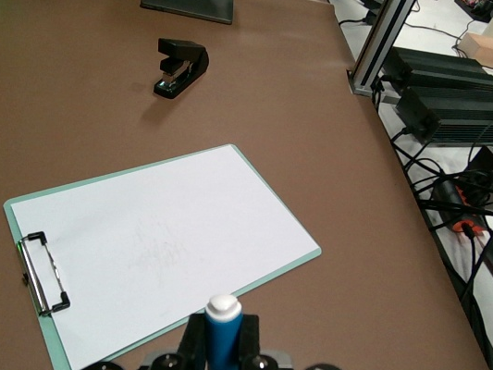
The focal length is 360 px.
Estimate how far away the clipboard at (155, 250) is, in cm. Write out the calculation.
True size ≈ 30.9 cm
Edge pixels: (30, 290), (288, 209)
Size in the image = sqrt((288 - 30)^2 + (290 - 209)^2) = 270 px
Depth = focal length * true size / size in the image = 360 * 30.9 / 270 = 41.2 cm
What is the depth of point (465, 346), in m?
0.405
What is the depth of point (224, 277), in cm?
39.4
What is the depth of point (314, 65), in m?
0.798
